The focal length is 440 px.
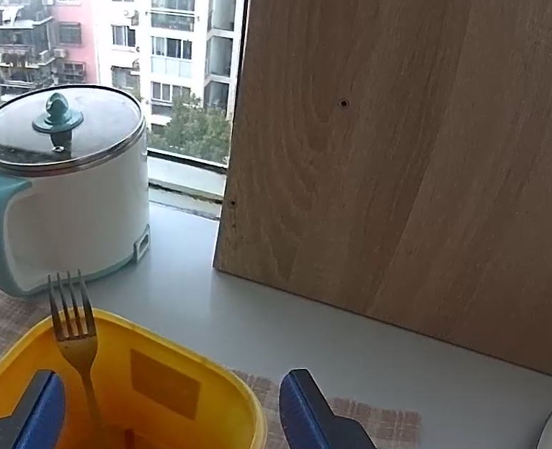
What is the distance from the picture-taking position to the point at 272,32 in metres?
0.343

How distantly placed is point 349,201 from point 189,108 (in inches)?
9.70

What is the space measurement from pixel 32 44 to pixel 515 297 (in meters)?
0.660

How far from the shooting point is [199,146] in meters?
0.563

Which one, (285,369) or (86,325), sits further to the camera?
(285,369)

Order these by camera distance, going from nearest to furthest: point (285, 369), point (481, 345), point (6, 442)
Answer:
point (6, 442), point (285, 369), point (481, 345)

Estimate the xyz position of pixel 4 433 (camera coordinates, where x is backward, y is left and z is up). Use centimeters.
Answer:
(-7.4, 5.6, -4.5)

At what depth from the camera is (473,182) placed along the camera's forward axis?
369 mm

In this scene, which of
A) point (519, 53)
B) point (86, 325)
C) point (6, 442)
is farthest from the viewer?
point (519, 53)

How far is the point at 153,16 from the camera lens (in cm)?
46.3

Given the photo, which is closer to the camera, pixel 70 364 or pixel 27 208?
pixel 70 364

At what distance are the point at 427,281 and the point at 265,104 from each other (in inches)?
9.09

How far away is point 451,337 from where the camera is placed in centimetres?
45.3

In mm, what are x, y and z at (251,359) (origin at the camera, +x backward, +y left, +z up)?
(-398, 21, -124)

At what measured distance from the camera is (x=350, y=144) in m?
0.378

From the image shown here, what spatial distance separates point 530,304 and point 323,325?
23.1cm

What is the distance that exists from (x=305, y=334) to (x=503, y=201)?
231mm

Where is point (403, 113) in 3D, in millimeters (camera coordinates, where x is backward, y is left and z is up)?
(-355, -110, 92)

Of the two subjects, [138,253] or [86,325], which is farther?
[138,253]

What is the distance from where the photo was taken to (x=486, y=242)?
1.289 feet

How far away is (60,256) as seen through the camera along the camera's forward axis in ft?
1.250

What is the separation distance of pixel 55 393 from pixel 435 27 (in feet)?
1.150

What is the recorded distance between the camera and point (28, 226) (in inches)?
13.39
